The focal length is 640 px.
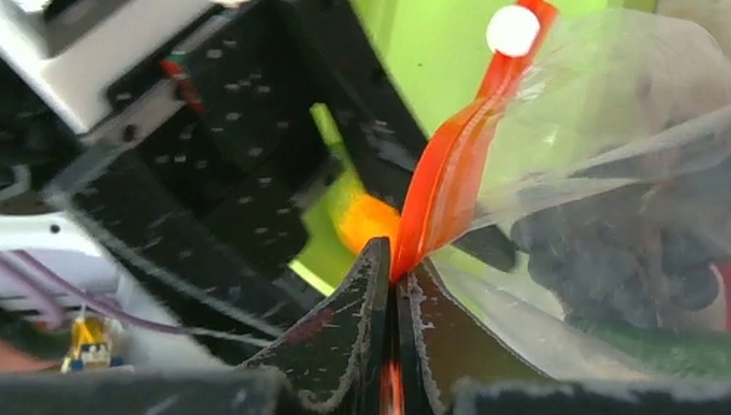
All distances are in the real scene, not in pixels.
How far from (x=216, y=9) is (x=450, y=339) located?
0.154 meters

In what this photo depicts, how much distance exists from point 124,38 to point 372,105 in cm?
7.9

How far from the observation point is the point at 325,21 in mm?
202

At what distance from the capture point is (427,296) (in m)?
0.106

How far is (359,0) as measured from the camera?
1.652 ft

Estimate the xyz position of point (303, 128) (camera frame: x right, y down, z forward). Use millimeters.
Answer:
(-23, -30, 241)

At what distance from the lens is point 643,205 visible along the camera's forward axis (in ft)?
0.945

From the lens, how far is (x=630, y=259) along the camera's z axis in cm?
28.9

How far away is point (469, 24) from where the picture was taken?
0.440 m

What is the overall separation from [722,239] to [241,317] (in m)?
0.223

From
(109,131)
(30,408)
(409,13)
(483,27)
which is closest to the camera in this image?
(30,408)

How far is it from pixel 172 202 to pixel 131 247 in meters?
0.017

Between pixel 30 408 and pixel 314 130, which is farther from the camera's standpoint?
pixel 314 130

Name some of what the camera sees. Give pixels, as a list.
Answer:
- orange-red zipper (449, 161)

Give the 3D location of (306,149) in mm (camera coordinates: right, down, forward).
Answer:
(-22, -23, 250)

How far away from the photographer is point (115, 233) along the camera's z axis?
176 mm

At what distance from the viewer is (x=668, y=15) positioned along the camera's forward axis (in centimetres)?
33.5

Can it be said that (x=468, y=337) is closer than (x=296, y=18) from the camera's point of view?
Yes
